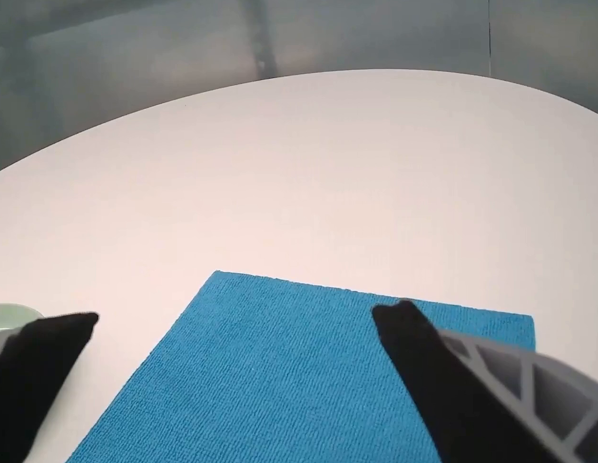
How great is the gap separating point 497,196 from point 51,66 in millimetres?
1010

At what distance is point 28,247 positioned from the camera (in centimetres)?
46.7

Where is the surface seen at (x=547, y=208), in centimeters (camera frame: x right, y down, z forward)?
(20.3, -1.8, 38.2)

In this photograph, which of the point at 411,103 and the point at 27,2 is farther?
the point at 27,2

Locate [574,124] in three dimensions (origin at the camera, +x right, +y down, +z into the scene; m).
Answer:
(0.298, -0.111, 0.494)

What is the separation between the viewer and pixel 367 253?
37.2cm

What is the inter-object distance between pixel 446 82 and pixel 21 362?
69.9cm

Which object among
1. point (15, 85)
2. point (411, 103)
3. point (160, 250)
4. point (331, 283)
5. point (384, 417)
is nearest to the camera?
point (384, 417)

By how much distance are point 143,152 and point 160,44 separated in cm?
41.0

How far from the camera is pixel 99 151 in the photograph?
0.688m

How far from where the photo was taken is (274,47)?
915 mm

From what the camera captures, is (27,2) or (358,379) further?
(27,2)

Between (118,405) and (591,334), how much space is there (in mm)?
285

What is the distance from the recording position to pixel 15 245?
1.561 feet

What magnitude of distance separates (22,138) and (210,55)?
0.584m

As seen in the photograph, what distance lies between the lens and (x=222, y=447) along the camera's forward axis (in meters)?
0.246

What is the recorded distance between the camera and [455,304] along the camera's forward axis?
1.019 ft

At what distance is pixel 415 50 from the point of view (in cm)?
88.6

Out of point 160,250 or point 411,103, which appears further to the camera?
point 411,103

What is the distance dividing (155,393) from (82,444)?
0.052 metres

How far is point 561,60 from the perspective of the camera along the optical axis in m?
0.861

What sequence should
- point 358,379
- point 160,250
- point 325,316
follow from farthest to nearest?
point 160,250, point 325,316, point 358,379

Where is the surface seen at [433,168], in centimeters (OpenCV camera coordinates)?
(13.4, -6.1, 46.6)
